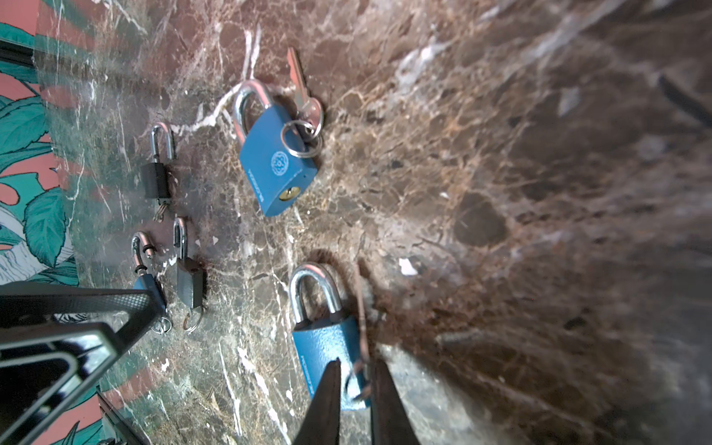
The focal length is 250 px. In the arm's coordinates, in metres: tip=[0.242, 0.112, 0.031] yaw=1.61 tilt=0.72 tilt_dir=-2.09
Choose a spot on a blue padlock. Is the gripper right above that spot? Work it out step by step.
Blue padlock: pixel (280, 170)
Where the gripper would land: (365, 359)
Error right in the image ≈ -0.041 m
Error up in the image ≈ 0.074 m
Image right, in the arm's axes = (cos(yaw), sin(yaw)) = (cos(1.61), sin(1.61)) = (-0.039, 0.999)
Image up, in the arm's axes = (-sin(yaw), cos(yaw)) = (-0.999, -0.039)
Move = error right × image right + error up × image up = -0.041 × (-0.039, 0.999) + 0.074 × (-0.999, -0.039) = (-0.072, -0.044) m
New position = tip + move = (0.242, 0.112) + (-0.072, -0.044) = (0.170, 0.068) m
Distance to move = √((-0.072)² + (-0.044)²) = 0.084 m
Lined up (within 0.02 m)? 0.084 ≥ 0.02, so no
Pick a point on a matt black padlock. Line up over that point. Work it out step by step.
Matt black padlock: pixel (154, 175)
Where the gripper would land: (365, 359)
Error right in the image ≈ -0.206 m
Error up in the image ≈ 0.081 m
Image right, in the arm's axes = (cos(yaw), sin(yaw)) = (cos(1.61), sin(1.61)) = (-0.039, 0.999)
Image up, in the arm's axes = (-sin(yaw), cos(yaw)) = (-0.999, -0.039)
Move = error right × image right + error up × image up = -0.206 × (-0.039, 0.999) + 0.081 × (-0.999, -0.039) = (-0.073, -0.209) m
New position = tip + move = (0.242, 0.112) + (-0.073, -0.209) = (0.169, -0.097) m
Distance to move = √((-0.073)² + (-0.209)²) = 0.221 m
Already lined up (within 0.02 m)? 0.221 ≥ 0.02, so no
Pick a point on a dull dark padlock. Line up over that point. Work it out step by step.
Dull dark padlock: pixel (191, 275)
Where the gripper would land: (365, 359)
Error right in the image ≈ -0.152 m
Error up in the image ≈ 0.009 m
Image right, in the arm's axes = (cos(yaw), sin(yaw)) = (cos(1.61), sin(1.61)) = (-0.039, 0.999)
Image up, in the arm's axes = (-sin(yaw), cos(yaw)) = (-0.999, -0.039)
Move = error right × image right + error up × image up = -0.152 × (-0.039, 0.999) + 0.009 × (-0.999, -0.039) = (-0.003, -0.152) m
New position = tip + move = (0.242, 0.112) + (-0.003, -0.152) = (0.239, -0.040) m
Distance to move = √((-0.003)² + (-0.152)²) = 0.152 m
Already lined up (within 0.02 m)? 0.152 ≥ 0.02, so no
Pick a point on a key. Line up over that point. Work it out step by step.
Key: pixel (310, 110)
Where the gripper would land: (365, 359)
Error right in the image ≈ -0.032 m
Error up in the image ≈ 0.099 m
Image right, in the arm's axes = (cos(yaw), sin(yaw)) = (cos(1.61), sin(1.61)) = (-0.039, 0.999)
Image up, in the arm's axes = (-sin(yaw), cos(yaw)) = (-0.999, -0.039)
Move = error right × image right + error up × image up = -0.032 × (-0.039, 0.999) + 0.099 × (-0.999, -0.039) = (-0.098, -0.036) m
New position = tip + move = (0.242, 0.112) + (-0.098, -0.036) = (0.144, 0.076) m
Distance to move = √((-0.098)² + (-0.036)²) = 0.104 m
Already lined up (within 0.02 m)? 0.104 ≥ 0.02, so no
